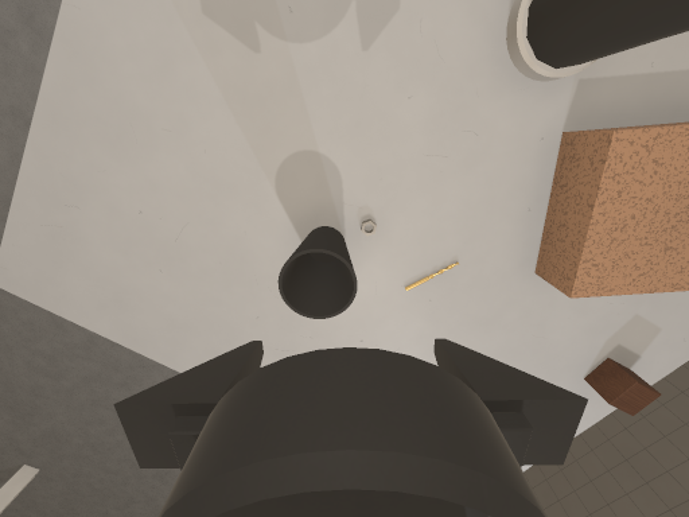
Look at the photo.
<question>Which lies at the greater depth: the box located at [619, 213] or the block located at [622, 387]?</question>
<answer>the block</answer>
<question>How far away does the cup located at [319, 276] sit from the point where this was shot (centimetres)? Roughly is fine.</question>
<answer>~31 centimetres</answer>
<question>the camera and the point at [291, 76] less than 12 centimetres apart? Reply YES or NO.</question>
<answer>NO</answer>
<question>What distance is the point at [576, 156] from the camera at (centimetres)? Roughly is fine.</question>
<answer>~27 centimetres</answer>
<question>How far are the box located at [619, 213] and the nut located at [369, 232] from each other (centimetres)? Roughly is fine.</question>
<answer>~23 centimetres</answer>
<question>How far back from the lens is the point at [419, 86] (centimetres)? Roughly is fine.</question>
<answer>~27 centimetres</answer>
